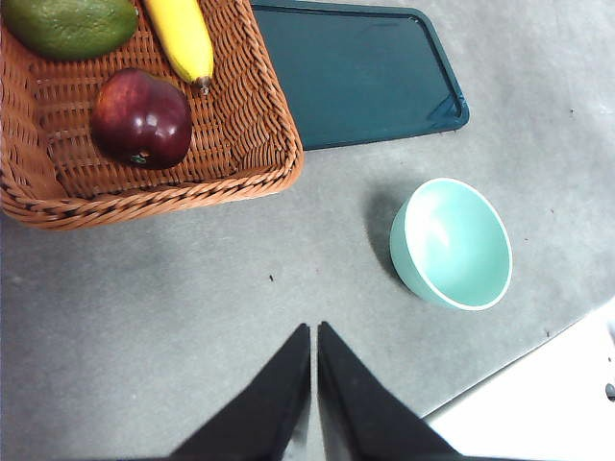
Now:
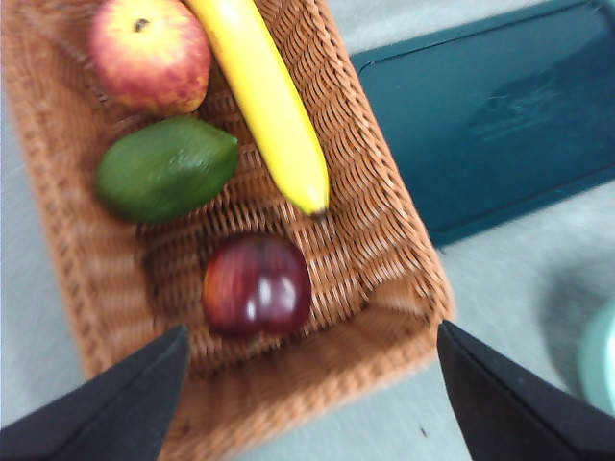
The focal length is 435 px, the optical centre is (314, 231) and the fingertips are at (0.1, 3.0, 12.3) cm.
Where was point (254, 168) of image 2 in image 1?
[148, 51]
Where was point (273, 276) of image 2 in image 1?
[161, 103]
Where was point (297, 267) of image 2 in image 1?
[182, 106]
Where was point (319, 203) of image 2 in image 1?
[204, 70]
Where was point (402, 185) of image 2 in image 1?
[272, 70]
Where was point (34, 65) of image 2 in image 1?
out of view
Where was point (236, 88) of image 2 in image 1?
out of view
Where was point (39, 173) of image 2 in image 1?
out of view
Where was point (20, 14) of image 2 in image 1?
out of view
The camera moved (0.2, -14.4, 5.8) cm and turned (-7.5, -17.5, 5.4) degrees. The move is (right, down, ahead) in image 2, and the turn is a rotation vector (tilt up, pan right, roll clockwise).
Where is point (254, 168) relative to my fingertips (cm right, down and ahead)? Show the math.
Same point in image 1: (148, 51)
Lens distortion: small
With the camera's turn undone = (148, 51) rotated by (7.5, 17.5, -5.4) degrees = (265, 7)
Disparity in y = 7 - 168 = -161 px
Pixels from centre = 7 - 231 = -224 px
Depth = (focal length * move down - pixels from centre * move ahead) / disparity = (435 * (-14.4) - (-224) * 5.8) / (-161) = (-6264 - (-1299.2)) / (-161) = -4964.8 / (-161) = 30.8 cm
Right of the camera = (x - centre x) * depth / focal length = (254 - 314) * 30.8 / 435 = -4.2 cm
Down from the camera = (y - centre y) * depth / focal length = (168 - 231) * 30.8 / 435 = -4.5 cm
Offset = (right, down, depth) - fingertips = (-4.2, -4.5, 30.8) - (0.1, 3.0, 12.3) = (-4.3, -7.5, 18.5) cm
Would the fingertips close on that exact spot? no
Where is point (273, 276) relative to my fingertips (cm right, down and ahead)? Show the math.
Same point in image 1: (161, 103)
Lens distortion: small
With the camera's turn undone = (161, 103) rotated by (7.5, 17.5, -5.4) degrees = (283, 57)
Disparity in y = 57 - 276 = -219 px
Pixels from centre = 57 - 231 = -174 px
Depth = (focal length * move down - pixels from centre * move ahead) / disparity = (435 * (-14.4) - (-174) * 5.8) / (-219) = (-6264 - (-1009.2)) / (-219) = -5254.8 / (-219) = 24.0 cm
Right of the camera = (x - centre x) * depth / focal length = (273 - 314) * 24.0 / 435 = -2.3 cm
Down from the camera = (y - centre y) * depth / focal length = (276 - 231) * 24.0 / 435 = 2.5 cm
Offset = (right, down, depth) - fingertips = (-2.3, 2.5, 24.0) - (0.1, 3.0, 12.3) = (-2.4, -0.5, 11.7) cm
Would the fingertips close on that exact spot? no
